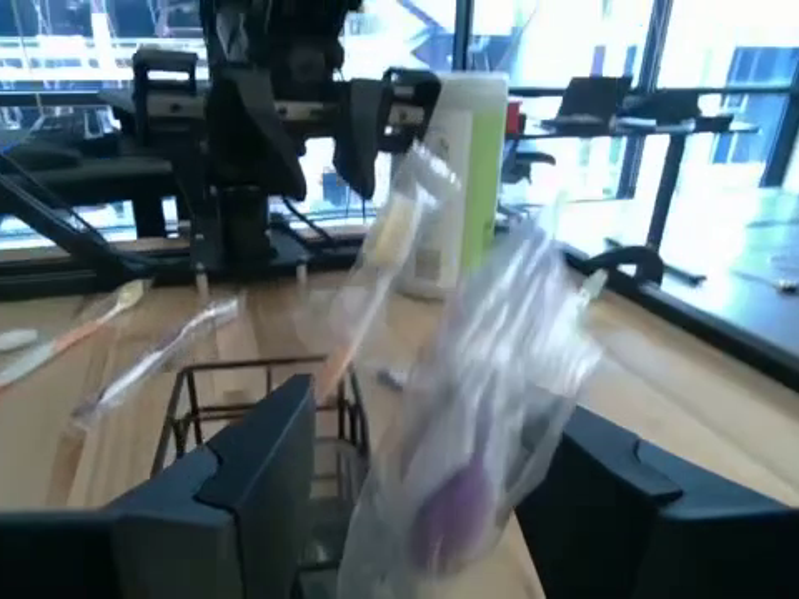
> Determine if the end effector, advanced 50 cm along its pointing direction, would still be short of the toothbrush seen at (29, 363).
No.
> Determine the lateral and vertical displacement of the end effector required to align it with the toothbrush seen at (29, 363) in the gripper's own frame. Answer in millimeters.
left by 272 / down by 140
